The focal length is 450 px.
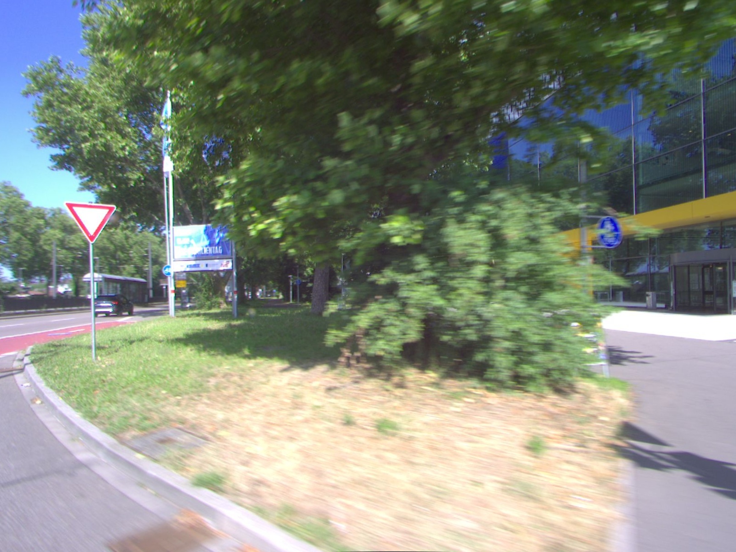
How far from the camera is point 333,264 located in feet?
23.7

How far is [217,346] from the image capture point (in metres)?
10.3

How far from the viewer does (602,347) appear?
19.6ft

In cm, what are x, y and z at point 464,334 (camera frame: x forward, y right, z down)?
(584, 127, 74)

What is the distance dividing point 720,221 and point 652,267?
464 centimetres

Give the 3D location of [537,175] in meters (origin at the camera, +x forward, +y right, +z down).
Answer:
(6.40, 2.44, -1.39)

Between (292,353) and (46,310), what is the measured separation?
33912 mm

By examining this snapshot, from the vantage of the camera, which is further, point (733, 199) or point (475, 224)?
point (733, 199)

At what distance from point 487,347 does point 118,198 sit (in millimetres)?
31137

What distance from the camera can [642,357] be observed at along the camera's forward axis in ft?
36.3

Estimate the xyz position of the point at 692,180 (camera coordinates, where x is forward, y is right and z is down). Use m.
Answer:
(42.68, 31.68, -8.94)

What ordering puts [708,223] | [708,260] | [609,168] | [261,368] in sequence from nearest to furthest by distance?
1. [609,168]
2. [261,368]
3. [708,260]
4. [708,223]

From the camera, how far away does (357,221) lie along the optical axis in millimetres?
6033

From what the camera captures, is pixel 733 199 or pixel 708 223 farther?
pixel 708 223

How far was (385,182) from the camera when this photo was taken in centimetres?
628

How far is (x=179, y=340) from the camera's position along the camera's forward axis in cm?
1158

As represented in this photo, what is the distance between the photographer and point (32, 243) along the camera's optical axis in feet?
240

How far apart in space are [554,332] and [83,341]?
39.3 feet

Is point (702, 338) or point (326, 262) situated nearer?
point (326, 262)

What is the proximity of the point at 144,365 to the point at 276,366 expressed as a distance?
2.60 m

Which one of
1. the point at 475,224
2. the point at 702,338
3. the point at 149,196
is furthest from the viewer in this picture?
the point at 149,196

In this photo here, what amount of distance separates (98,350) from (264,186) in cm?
685

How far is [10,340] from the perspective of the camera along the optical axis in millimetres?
15021
